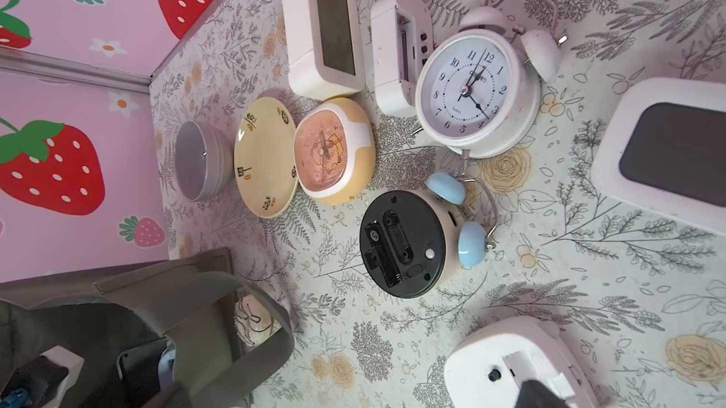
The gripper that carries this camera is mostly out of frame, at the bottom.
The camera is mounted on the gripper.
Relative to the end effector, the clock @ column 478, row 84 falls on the right.
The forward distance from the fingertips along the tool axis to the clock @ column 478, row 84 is 19.1 centimeters.
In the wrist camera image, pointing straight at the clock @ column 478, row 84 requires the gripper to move up.
